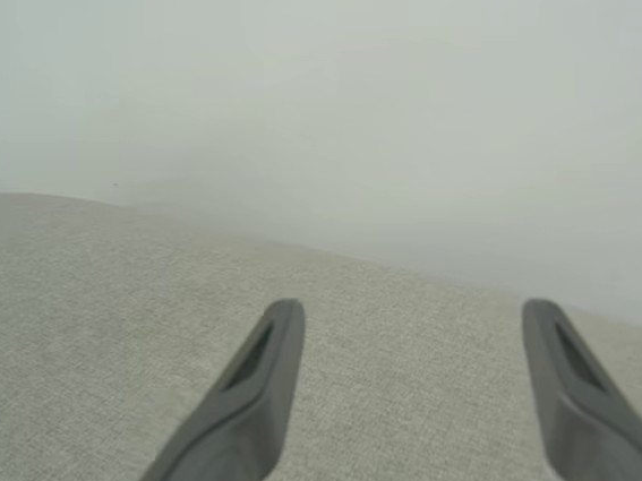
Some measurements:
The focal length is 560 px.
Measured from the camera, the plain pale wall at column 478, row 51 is 17.8 in away.
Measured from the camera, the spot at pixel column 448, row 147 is 19.6 in away.
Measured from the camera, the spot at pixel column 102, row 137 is 30.1 in away.
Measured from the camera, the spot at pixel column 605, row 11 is 15.3 in away.
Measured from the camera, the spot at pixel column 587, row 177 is 17.3 in away.
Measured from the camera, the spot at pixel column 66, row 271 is 16.4 in away.
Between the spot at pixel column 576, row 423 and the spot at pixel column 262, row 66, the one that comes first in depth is the spot at pixel column 576, row 423.
